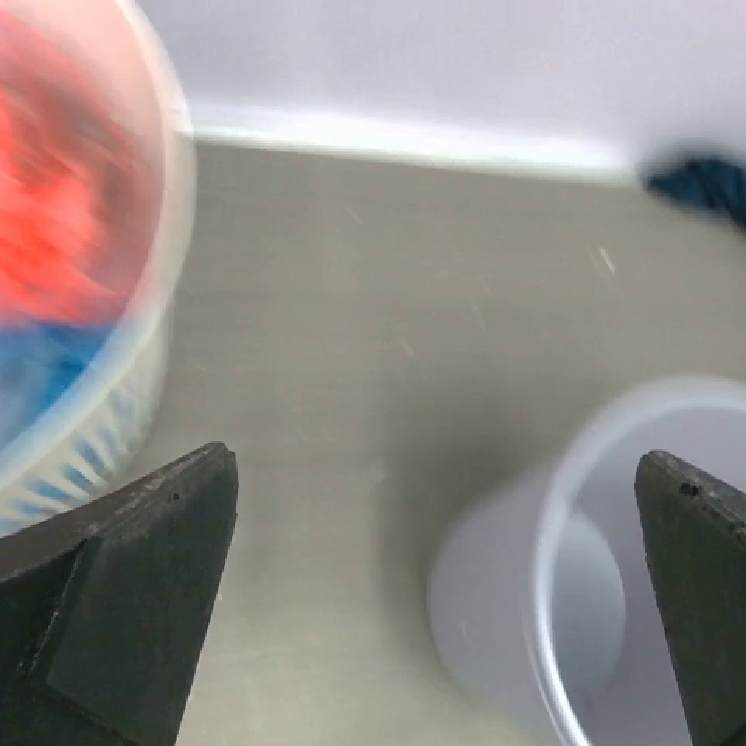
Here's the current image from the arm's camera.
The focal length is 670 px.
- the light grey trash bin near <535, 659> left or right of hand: right
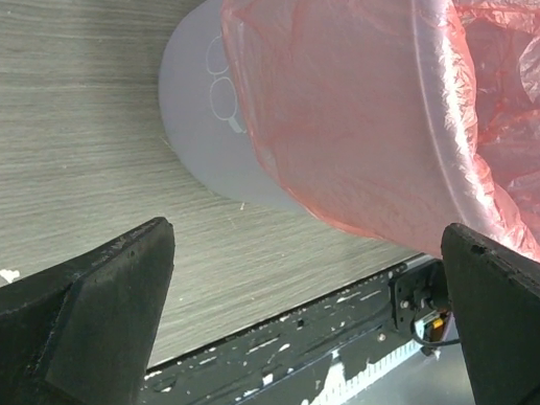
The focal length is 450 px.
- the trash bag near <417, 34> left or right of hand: right
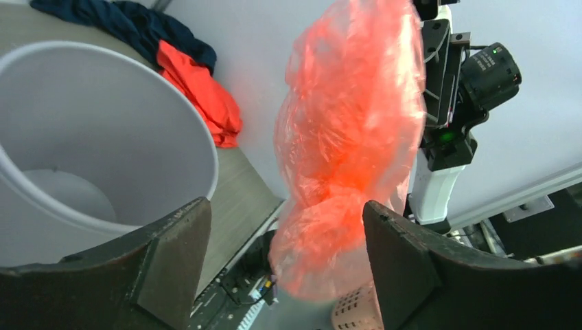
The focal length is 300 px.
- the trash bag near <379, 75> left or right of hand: right
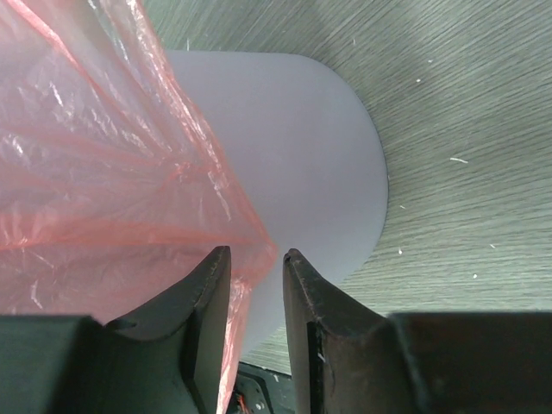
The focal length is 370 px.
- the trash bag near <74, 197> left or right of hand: left
